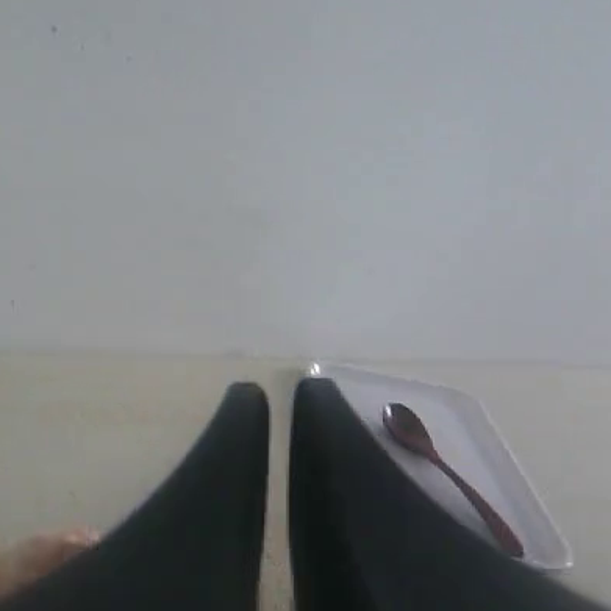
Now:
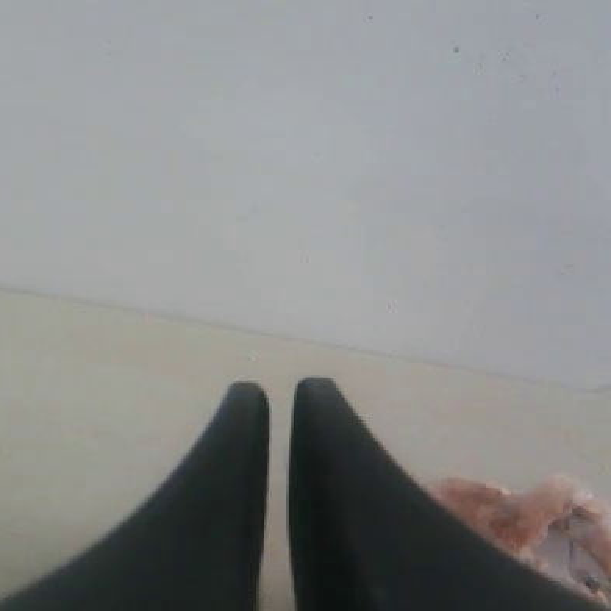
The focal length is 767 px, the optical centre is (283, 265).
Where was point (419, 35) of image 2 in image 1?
[10, 19]
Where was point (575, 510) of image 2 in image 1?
hidden
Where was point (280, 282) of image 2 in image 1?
out of view
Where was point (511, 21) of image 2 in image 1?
[109, 9]
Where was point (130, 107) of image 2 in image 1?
out of view
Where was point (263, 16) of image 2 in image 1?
out of view
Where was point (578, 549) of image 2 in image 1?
hidden
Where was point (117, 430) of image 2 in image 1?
out of view
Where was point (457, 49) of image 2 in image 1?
[54, 36]
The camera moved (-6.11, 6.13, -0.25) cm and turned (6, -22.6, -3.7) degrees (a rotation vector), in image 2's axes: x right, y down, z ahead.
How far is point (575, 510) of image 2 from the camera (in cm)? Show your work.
Match in image 1: hidden, so can't triangulate
Depth by eye ≈ 34.1 cm
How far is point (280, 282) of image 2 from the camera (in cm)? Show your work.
Match in image 1: out of view, so can't triangulate
Depth by eye ≈ 69.3 cm
